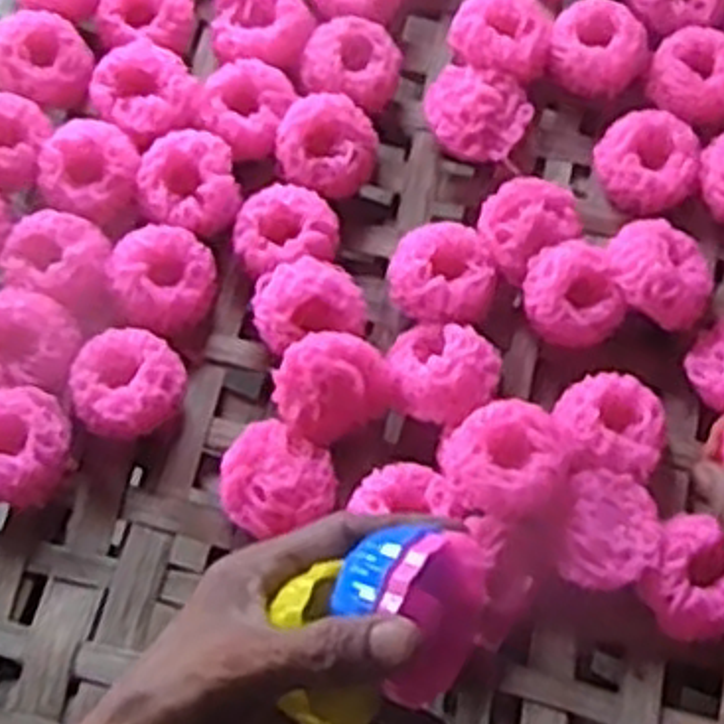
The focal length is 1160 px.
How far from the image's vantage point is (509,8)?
24.37 inches

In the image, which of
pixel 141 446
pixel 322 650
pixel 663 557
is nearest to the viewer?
pixel 322 650

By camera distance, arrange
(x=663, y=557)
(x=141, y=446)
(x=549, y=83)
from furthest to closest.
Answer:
(x=549, y=83) → (x=141, y=446) → (x=663, y=557)

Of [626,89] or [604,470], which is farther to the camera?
[626,89]

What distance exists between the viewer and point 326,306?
56.4 cm

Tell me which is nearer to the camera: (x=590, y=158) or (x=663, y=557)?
(x=663, y=557)

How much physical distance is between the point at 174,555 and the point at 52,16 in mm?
292

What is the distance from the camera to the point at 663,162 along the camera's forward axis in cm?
59.2

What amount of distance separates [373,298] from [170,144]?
13.0 centimetres

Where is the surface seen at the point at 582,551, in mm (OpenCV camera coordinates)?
(97, 83, 514)

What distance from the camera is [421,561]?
0.397m

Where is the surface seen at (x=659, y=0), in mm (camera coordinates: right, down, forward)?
(160, -194, 623)

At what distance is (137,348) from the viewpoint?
54.7 centimetres

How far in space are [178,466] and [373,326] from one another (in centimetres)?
11.9

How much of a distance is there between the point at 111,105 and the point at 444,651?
34.3 centimetres

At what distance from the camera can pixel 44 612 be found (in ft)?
1.762

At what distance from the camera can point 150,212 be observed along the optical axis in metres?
0.587

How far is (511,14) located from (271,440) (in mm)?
264

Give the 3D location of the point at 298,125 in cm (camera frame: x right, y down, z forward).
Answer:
(-3.3, -12.2, 59.7)

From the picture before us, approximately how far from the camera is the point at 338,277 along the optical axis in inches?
22.30

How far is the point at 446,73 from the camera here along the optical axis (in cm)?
61.5

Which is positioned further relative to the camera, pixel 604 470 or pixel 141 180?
pixel 141 180

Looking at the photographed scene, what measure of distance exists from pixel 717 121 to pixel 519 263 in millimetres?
139
